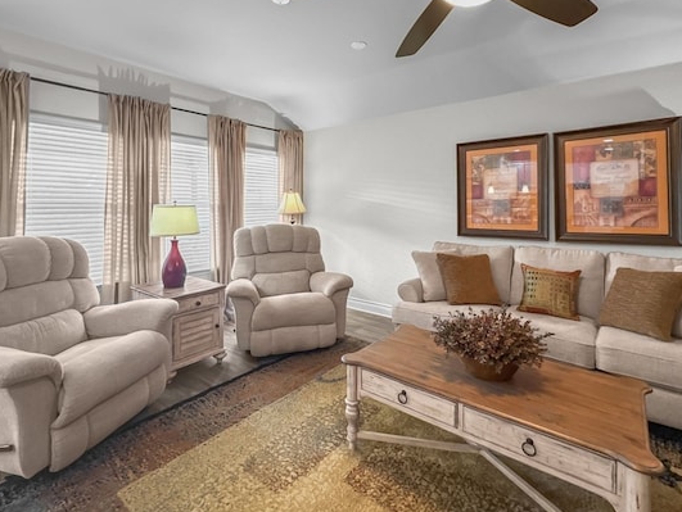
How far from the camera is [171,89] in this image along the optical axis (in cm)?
375

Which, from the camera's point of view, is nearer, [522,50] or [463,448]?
[463,448]

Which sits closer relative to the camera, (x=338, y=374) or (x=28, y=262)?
(x=28, y=262)

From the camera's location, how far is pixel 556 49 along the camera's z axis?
10.0 feet

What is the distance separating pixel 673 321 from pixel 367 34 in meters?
2.93

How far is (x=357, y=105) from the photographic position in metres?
4.37

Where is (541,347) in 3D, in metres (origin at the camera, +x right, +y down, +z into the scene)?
(0.89, 0.41, 1.63)

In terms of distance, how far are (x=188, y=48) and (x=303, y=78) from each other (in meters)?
1.19

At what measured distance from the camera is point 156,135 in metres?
3.54

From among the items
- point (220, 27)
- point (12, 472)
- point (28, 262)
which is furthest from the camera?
point (220, 27)

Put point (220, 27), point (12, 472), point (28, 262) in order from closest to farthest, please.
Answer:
point (12, 472) < point (28, 262) < point (220, 27)

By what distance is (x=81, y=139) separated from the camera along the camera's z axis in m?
3.17

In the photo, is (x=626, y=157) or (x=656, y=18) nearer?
(x=656, y=18)

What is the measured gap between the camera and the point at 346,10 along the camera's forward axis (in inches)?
101

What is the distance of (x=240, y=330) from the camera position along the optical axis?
3.12 meters

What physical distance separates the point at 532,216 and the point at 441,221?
91 cm

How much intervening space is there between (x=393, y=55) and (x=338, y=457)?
325 cm

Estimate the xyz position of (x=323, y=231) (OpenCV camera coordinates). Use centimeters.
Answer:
(-26, -34, 511)

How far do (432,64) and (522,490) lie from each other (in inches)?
135

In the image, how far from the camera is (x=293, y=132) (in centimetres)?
503

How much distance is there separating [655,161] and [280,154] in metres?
3.93

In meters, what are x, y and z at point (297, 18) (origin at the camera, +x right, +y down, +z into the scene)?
(-0.32, -1.73, 2.68)

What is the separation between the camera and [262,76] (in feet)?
12.4
